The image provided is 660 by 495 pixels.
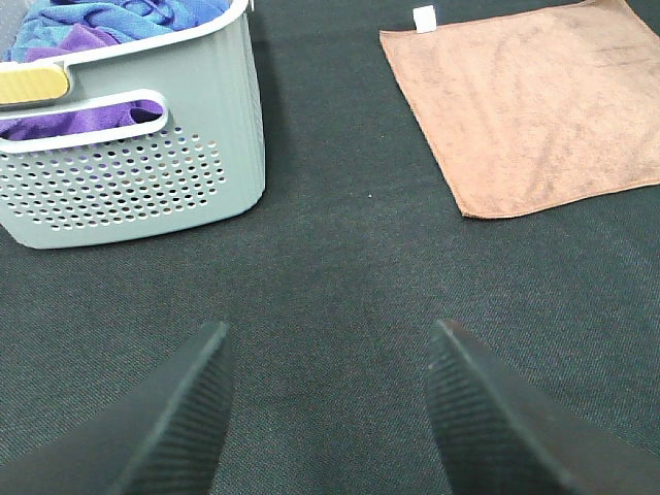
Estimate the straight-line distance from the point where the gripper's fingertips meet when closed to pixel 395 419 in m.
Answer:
0.26

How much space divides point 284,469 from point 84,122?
281mm

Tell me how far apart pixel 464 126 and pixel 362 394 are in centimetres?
31.7

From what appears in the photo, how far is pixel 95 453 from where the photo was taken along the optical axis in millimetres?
68

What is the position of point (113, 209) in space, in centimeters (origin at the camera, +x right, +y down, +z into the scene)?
(-17.6, -1.2, 42.0)

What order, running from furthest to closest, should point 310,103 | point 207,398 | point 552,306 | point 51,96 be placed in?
point 310,103, point 552,306, point 51,96, point 207,398

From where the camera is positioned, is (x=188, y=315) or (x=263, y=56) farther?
(x=263, y=56)

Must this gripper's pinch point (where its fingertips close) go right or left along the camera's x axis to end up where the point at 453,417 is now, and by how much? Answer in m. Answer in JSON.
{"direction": "right", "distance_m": 0.026}

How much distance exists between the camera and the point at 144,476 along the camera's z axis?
0.07 meters

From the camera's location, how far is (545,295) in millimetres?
411

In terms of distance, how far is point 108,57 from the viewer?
0.31 metres

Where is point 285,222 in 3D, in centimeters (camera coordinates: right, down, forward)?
(-4.0, -0.2, 46.8)

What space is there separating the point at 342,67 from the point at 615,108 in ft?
1.01

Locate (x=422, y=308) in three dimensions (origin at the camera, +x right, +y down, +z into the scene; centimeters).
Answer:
(7.5, 6.7, 40.6)

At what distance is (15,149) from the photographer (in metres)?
0.35

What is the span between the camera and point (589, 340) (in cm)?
38.5

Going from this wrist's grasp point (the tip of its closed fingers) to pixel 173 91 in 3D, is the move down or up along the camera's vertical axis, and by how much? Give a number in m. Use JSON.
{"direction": "up", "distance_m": 0.123}

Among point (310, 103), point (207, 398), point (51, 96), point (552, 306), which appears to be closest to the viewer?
point (207, 398)

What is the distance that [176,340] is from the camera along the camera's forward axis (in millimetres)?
394

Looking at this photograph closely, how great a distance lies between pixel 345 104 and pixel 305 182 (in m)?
0.13

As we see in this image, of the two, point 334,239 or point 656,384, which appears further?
point 334,239

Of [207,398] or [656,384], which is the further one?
[656,384]

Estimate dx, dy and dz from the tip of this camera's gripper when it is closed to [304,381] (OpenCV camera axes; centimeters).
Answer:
(-1.7, 8.2, 24.9)

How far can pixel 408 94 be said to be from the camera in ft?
1.93

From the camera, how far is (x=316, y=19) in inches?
27.56

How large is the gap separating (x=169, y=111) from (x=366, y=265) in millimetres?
199

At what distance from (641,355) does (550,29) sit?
0.46 m
